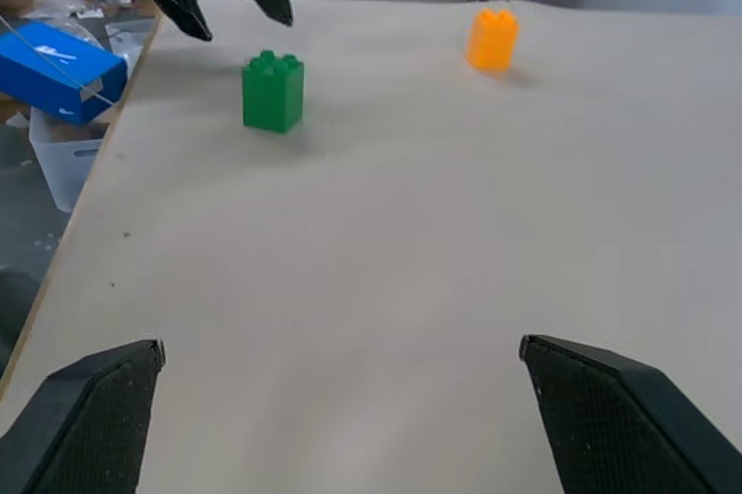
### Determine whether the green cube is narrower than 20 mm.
No

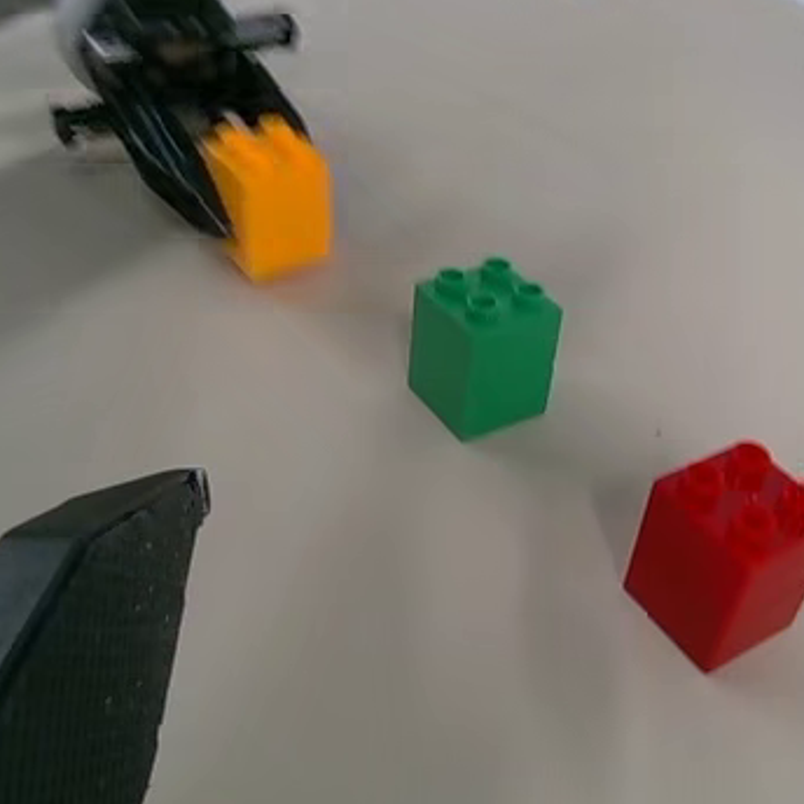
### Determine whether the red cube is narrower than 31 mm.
No

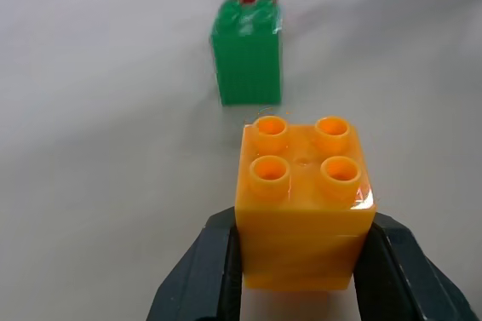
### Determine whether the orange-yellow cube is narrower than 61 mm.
Yes

